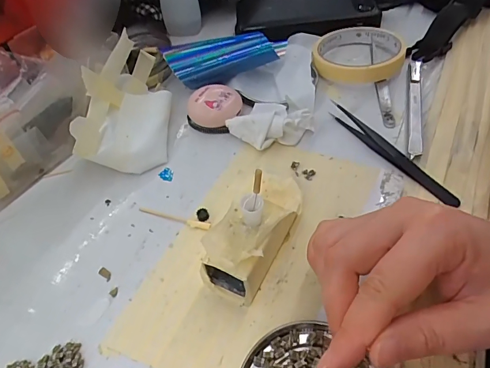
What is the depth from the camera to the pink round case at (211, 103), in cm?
35.6
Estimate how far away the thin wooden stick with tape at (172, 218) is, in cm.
29.1
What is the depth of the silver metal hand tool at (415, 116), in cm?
34.5
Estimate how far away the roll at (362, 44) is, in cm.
39.5
